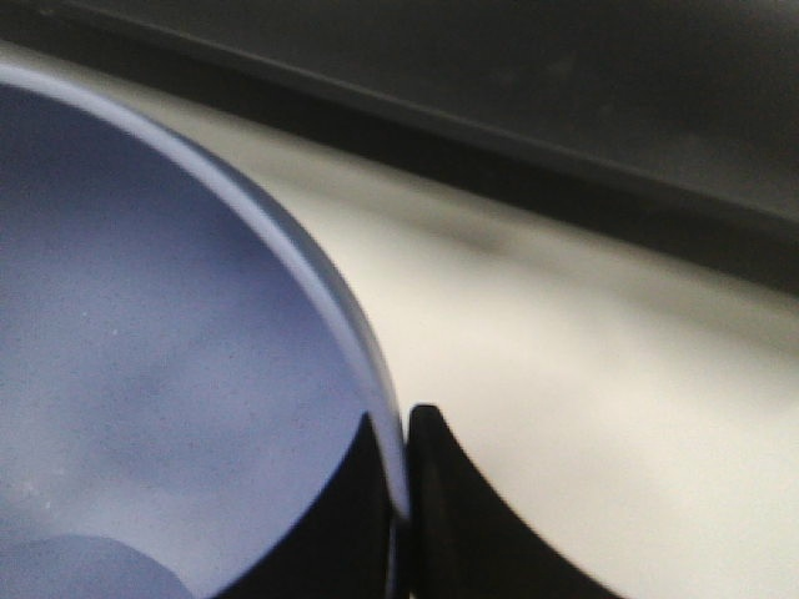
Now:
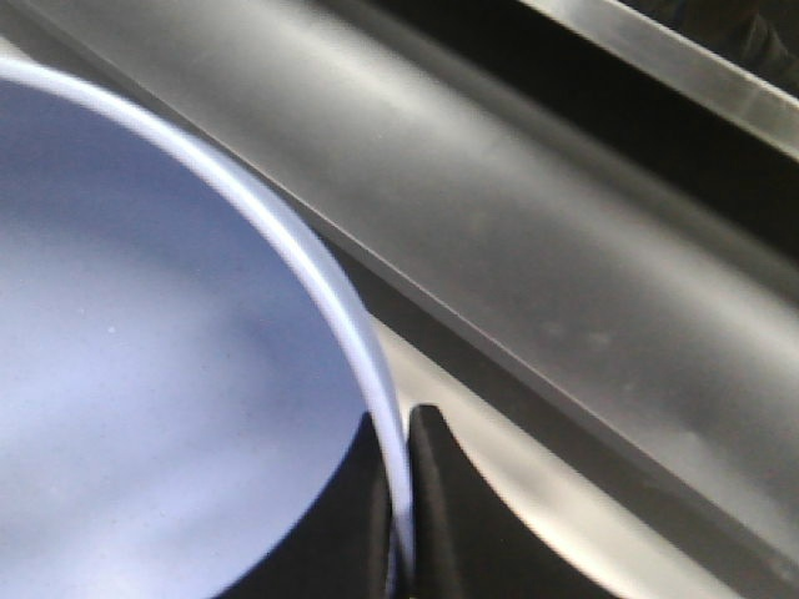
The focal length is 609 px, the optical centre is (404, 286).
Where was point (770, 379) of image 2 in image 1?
[770, 41]
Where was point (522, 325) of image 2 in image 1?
[469, 85]
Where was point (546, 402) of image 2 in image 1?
[519, 161]
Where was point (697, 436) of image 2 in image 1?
[696, 135]
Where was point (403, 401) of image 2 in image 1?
[399, 228]
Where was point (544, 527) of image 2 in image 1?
[580, 303]
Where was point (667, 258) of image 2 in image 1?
out of view
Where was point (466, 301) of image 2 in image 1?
[400, 82]
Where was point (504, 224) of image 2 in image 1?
out of view
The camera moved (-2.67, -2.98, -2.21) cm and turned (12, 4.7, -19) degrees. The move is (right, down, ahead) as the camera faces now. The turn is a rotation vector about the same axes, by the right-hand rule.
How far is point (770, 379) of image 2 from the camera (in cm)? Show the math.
Same point in image 1: (770, 41)
Lens distortion: small
With the camera's turn undone = (770, 41) rotated by (-12, -4.7, 19) degrees = (727, 296)
Parallax in y = 296 - 379 = -83 px
Pixels from centre = 296 - 286 = 10 px
Depth = (focal length * move down - pixels from centre * move ahead) / parallax = (609 * (-2.98) - 10 * (-2.21)) / (-83) = (-1814.82 - (-22.1)) / (-83) = -1792.72 / (-83) = 21.6 cm
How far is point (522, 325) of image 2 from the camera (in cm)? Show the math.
Same point in image 1: (469, 85)
Lens distortion: small
With the camera's turn undone = (469, 85) rotated by (-12, -4.7, 19) degrees = (456, 240)
Parallax in y = 240 - 325 = -85 px
Pixels from centre = 240 - 286 = -46 px
Depth = (focal length * move down - pixels from centre * move ahead) / parallax = (609 * (-2.98) - (-46) * (-2.21)) / (-85) = (-1814.82 - 101.66) / (-85) = -1916.48 / (-85) = 22.5 cm
